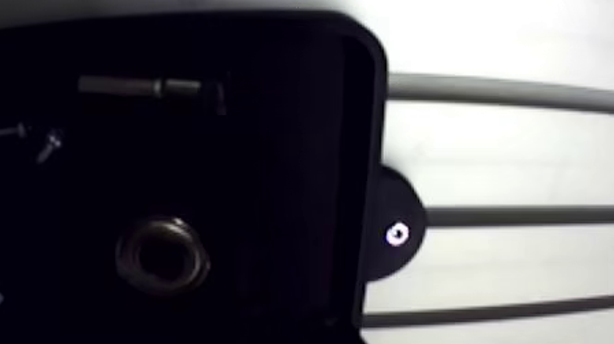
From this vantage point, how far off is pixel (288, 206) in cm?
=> 18.2 centimeters.
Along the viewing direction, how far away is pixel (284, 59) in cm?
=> 16.1 centimeters.
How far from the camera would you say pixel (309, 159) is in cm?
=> 17.5 centimeters.
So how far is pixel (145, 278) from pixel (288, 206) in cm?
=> 5.7 centimeters.
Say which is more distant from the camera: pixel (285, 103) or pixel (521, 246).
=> Pixel (521, 246).
